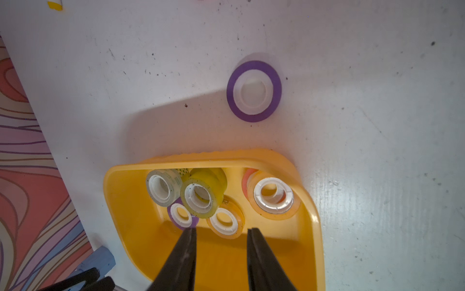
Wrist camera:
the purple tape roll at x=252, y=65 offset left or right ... 24 mm right
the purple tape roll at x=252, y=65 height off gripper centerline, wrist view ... 83 mm up
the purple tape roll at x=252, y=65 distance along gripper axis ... 108 mm
